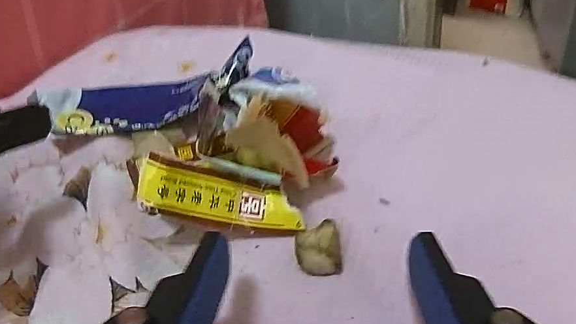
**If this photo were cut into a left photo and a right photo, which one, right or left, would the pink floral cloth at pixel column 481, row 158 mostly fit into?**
right

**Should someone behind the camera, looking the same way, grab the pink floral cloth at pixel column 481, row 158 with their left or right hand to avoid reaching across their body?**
right

